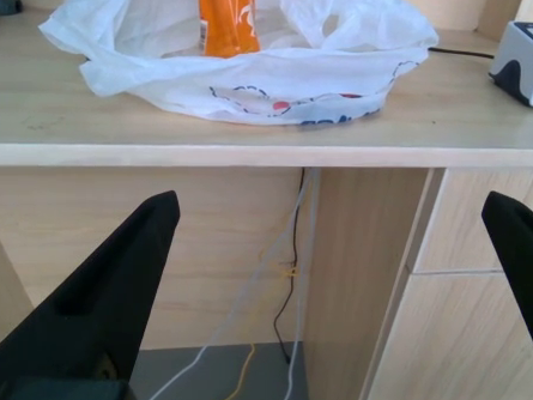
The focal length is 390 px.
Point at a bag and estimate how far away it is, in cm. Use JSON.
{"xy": [246, 68], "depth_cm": 30.9}
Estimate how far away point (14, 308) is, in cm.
94.0
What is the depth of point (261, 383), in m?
1.127
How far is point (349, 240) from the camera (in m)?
0.631
